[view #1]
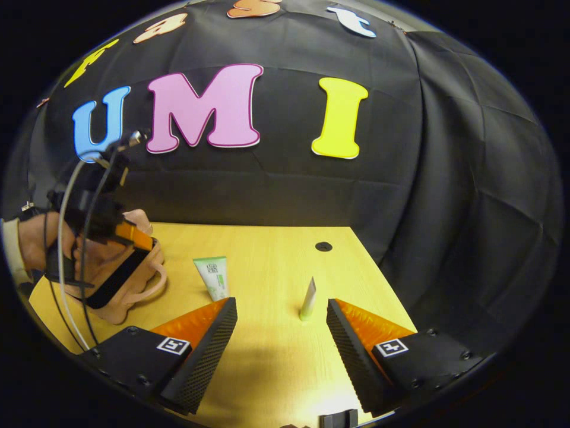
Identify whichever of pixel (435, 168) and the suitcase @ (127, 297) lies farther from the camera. pixel (435, 168)
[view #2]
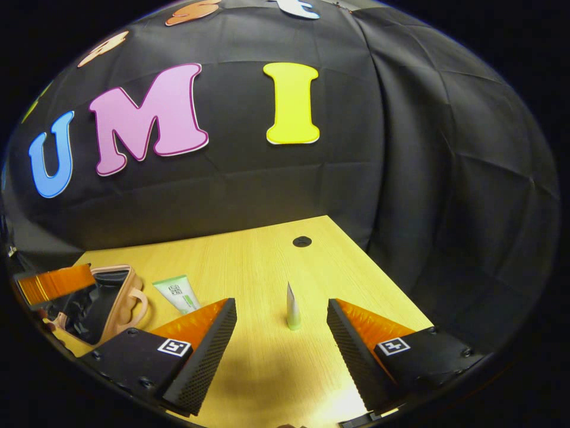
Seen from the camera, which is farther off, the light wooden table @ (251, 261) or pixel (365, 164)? pixel (365, 164)
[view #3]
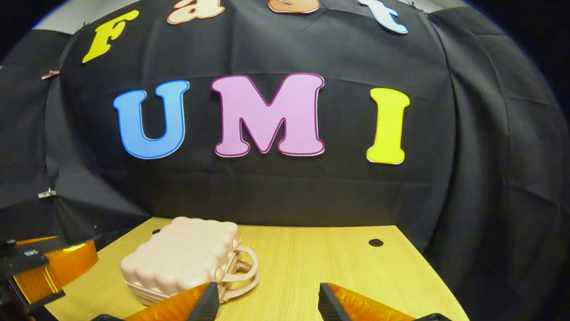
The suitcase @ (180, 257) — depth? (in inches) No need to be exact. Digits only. 14
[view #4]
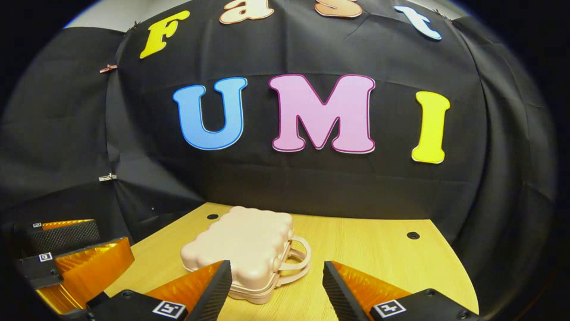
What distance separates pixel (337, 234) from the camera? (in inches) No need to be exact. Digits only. 25
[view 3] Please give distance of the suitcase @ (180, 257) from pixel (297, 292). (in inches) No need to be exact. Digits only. 12
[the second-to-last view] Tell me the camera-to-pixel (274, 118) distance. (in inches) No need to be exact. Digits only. 26
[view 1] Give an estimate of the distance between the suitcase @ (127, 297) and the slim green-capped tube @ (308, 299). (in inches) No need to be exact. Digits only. 14
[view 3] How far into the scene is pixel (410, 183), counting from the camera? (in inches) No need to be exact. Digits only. 28
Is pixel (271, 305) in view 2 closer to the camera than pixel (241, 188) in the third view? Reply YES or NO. YES.
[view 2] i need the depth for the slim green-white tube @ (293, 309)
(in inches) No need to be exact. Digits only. 9
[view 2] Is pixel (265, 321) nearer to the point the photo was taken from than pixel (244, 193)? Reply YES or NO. YES.
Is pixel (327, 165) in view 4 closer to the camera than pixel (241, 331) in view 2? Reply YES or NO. NO.
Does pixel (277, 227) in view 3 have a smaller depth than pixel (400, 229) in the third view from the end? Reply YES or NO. NO.
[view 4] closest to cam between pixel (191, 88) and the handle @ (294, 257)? handle @ (294, 257)
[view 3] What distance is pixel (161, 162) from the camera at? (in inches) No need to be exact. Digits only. 27
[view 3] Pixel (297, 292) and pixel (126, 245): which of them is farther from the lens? pixel (126, 245)
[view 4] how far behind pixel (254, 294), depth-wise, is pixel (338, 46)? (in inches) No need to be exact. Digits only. 10
